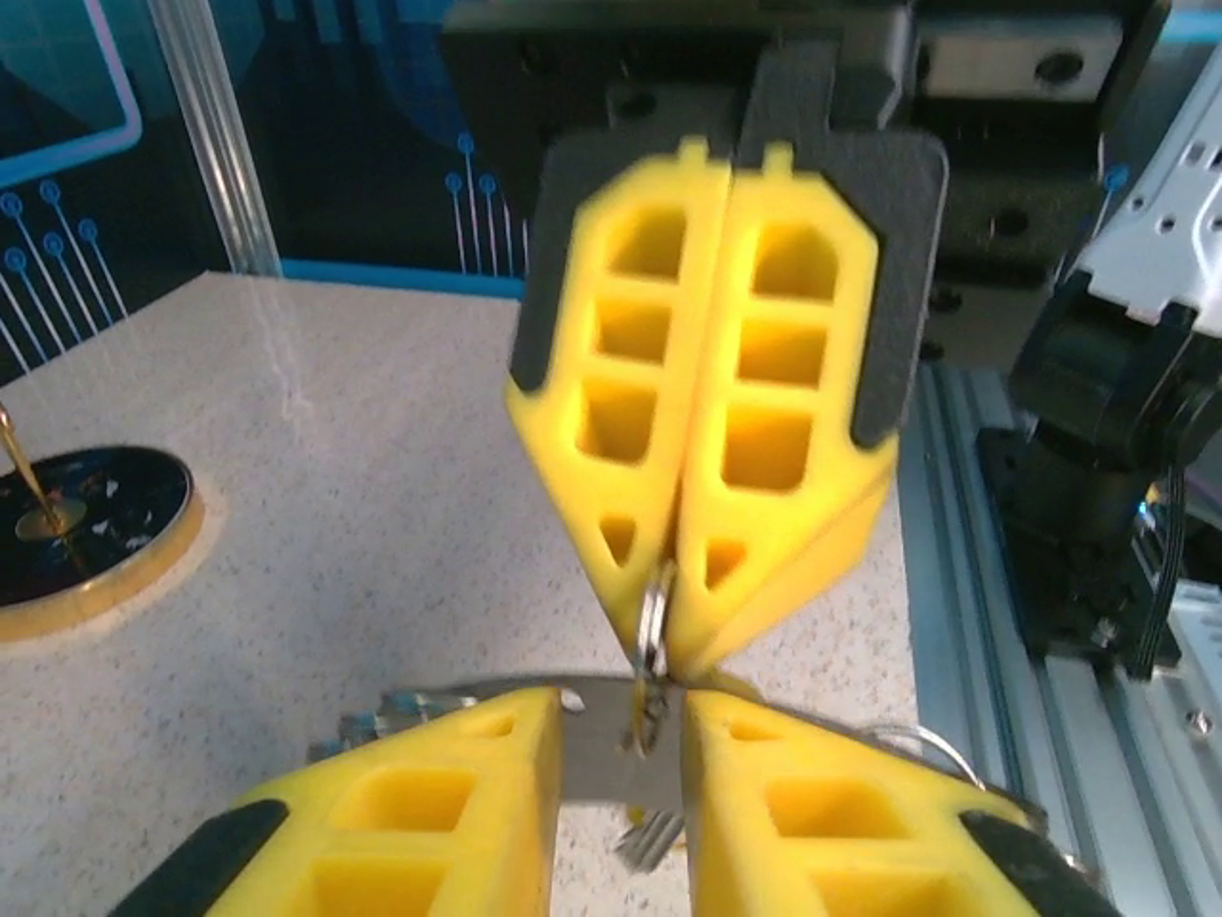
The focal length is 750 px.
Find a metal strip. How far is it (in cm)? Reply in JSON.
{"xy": [188, 46], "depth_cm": 70.8}
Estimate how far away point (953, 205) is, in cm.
12.0
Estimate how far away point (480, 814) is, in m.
0.063
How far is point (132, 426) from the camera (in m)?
0.552
